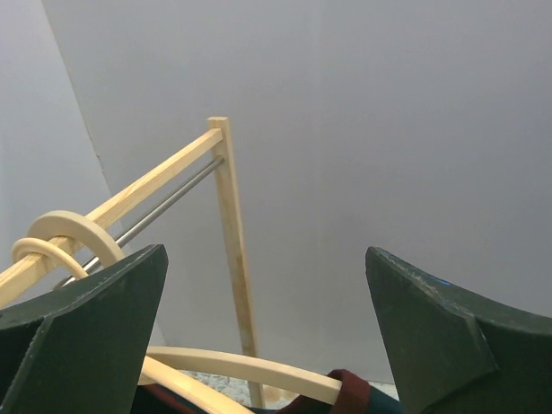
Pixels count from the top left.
Roughly how far is pixel (484, 247) from pixel (419, 70) in the actual scene? Reply in plain English.
Answer:
A string stretched from pixel (484, 247) to pixel (419, 70) would measure 304 millimeters.
Give me the range from the camera to pixel (484, 247). Reply in plain English.
Answer:
Measured from the camera, pixel (484, 247) is 569 millimeters away.
Which of these is closer to the viewer: pixel (103, 130) or pixel (1, 211)? Reply in plain English.
Answer:
Between pixel (103, 130) and pixel (1, 211), the one that comes first in depth is pixel (1, 211).
Hey, which is nearer the camera, pixel (419, 70) or pixel (169, 111)? Reply in plain English.
Answer:
Looking at pixel (419, 70) and pixel (169, 111), the camera sits closer to pixel (419, 70).
Could you estimate how far pixel (28, 213) is from the camera? Reply in plain English.
Answer:
From where the picture was taken, pixel (28, 213) is about 480 millimeters away.
Is pixel (161, 68) less than 870 millimeters away from where the picture was taken?
Answer:
yep
